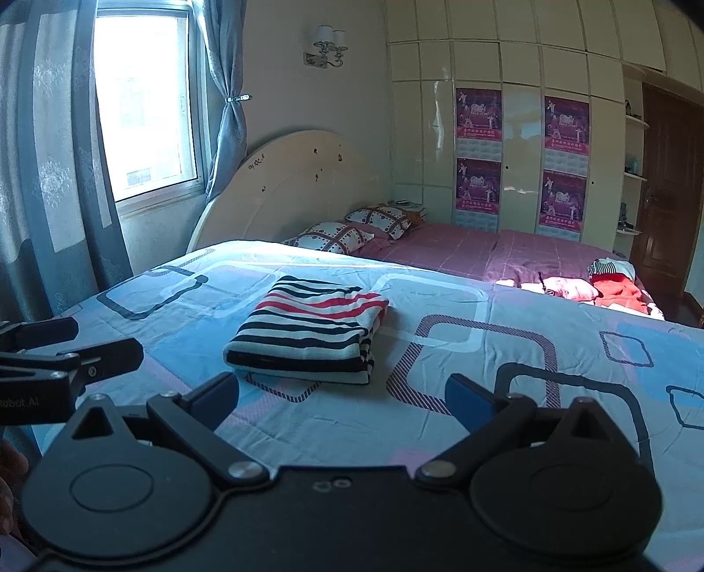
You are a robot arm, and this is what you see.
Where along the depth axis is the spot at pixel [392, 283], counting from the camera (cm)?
Approx. 75.4 cm
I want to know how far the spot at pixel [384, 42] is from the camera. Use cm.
Approx. 223.4 cm
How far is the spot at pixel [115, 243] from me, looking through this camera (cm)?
Approx. 87.4 cm
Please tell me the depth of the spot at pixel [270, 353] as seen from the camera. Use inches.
Approx. 18.0 in
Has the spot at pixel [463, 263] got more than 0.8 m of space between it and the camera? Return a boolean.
True
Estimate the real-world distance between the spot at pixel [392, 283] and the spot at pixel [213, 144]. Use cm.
Approx. 112.2 cm
